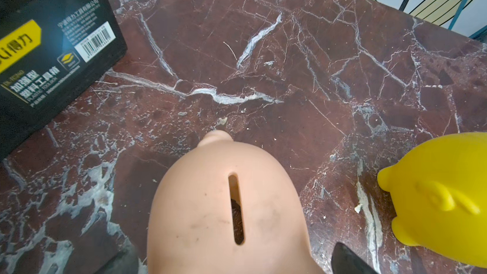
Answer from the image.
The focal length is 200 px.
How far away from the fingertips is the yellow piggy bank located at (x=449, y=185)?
About 16.5cm.
